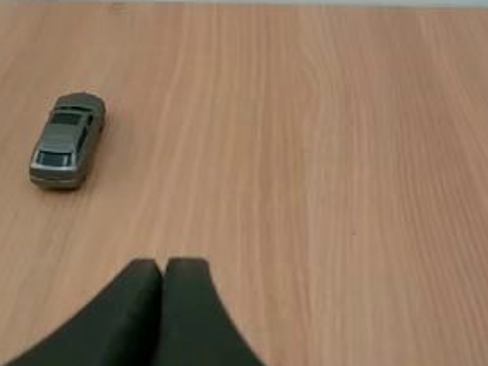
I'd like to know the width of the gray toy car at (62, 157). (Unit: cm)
approximately 2.6 cm
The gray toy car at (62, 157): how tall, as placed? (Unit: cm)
approximately 2.2 cm
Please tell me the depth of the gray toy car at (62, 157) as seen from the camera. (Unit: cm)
approximately 31.4 cm
